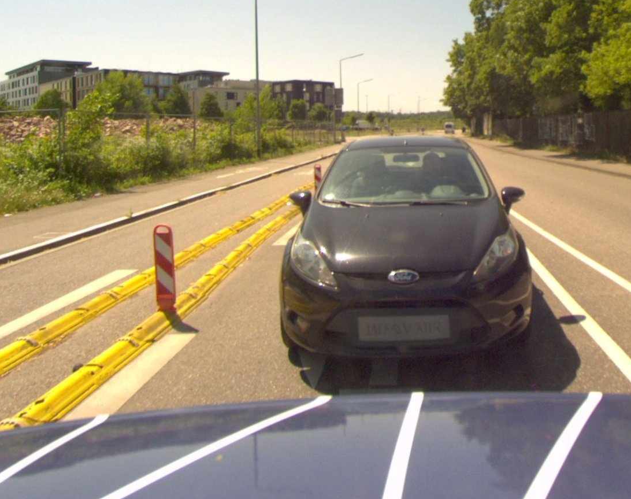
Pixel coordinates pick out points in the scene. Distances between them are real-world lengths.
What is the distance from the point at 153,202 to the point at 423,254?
10.3 m

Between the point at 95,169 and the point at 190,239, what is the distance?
21.2ft

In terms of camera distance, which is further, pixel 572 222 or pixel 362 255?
pixel 572 222

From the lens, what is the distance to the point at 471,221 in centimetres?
391

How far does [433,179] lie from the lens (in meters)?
4.91

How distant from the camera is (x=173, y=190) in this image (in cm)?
1506

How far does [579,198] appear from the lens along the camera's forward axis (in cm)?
1134

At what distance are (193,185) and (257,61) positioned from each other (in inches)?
402

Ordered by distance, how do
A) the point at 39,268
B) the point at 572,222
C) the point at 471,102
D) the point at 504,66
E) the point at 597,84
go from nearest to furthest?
the point at 39,268, the point at 572,222, the point at 597,84, the point at 504,66, the point at 471,102

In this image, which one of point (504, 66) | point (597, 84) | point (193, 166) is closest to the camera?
point (597, 84)

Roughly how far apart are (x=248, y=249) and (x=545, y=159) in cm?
1828

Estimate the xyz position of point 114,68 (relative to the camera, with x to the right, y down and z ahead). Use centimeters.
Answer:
(-2477, -2296, 6931)

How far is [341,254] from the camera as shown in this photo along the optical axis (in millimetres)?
3434

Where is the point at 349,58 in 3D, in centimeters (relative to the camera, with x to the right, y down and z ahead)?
(343, -1887, 5050)

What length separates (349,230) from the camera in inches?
150

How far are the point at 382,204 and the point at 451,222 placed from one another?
141 cm

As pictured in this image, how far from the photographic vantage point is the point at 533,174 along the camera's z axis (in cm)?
1692

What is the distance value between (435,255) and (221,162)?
19.4 metres

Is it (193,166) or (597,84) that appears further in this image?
(193,166)

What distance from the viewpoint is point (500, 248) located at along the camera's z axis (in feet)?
11.0

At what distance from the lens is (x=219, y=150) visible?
71.9ft

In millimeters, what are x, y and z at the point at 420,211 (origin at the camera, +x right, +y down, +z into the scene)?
(1011, -335, 4898)

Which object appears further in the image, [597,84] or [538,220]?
[597,84]
